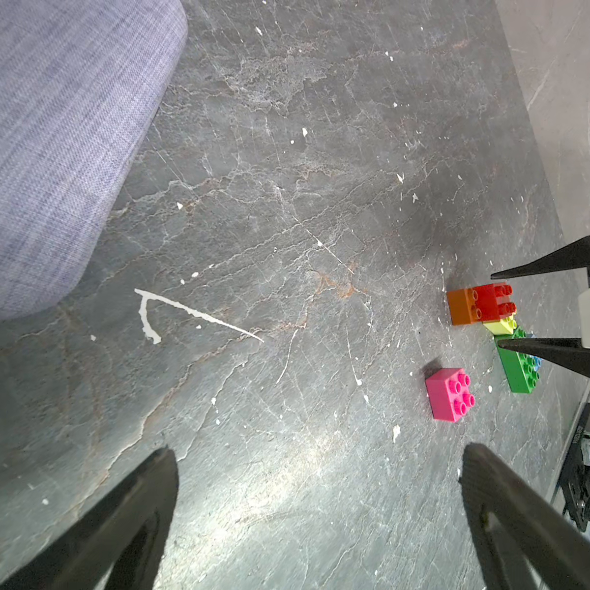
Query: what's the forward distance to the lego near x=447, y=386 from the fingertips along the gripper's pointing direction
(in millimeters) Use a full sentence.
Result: The remaining forward travel before the fingers are even with the lego near x=447, y=386 is 138 mm.
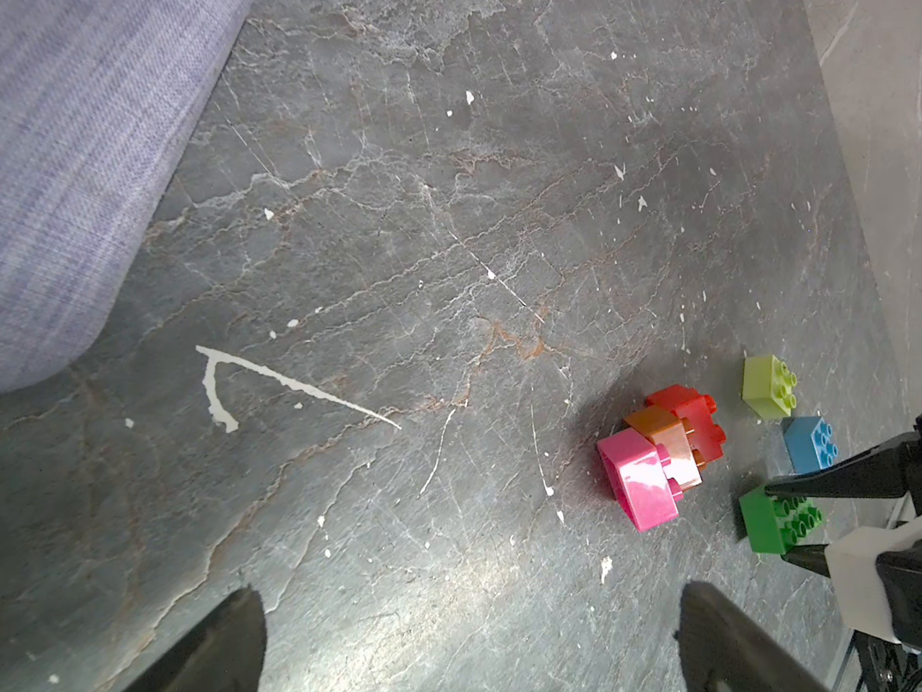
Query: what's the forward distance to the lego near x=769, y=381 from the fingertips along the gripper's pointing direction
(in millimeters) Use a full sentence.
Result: The remaining forward travel before the fingers are even with the lego near x=769, y=381 is 222 mm.
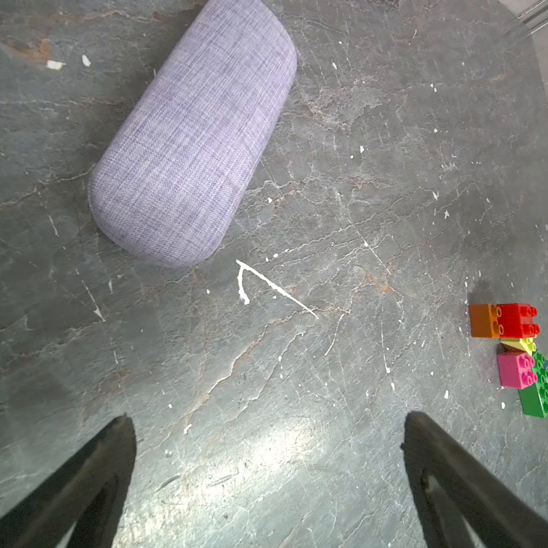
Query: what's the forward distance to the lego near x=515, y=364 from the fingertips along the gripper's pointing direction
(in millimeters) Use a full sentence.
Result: The remaining forward travel before the fingers are even with the lego near x=515, y=364 is 182 mm.
